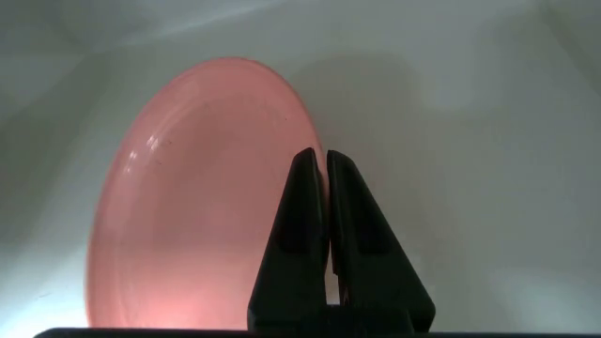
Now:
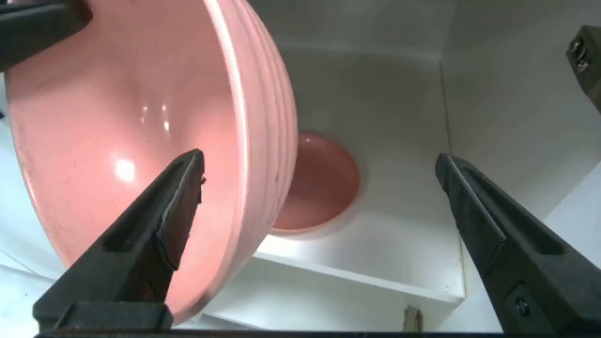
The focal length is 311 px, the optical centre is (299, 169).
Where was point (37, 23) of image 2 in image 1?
out of view
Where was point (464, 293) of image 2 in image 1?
out of view
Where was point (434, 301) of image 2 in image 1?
out of view
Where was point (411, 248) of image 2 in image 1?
out of view
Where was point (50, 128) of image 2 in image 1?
out of view
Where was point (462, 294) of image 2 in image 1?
out of view
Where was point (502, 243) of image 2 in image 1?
on the gripper
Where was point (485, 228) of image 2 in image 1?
on the gripper
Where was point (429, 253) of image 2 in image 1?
out of view
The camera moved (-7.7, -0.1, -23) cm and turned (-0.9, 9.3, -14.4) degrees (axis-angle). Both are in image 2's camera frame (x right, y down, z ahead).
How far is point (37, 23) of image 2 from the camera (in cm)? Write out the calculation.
In image 1: out of view, so can't triangulate
Estimated depth ≈ 14.1 cm
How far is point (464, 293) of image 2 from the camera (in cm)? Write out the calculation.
In image 1: out of view, so can't triangulate
Estimated depth ≈ 30.2 cm
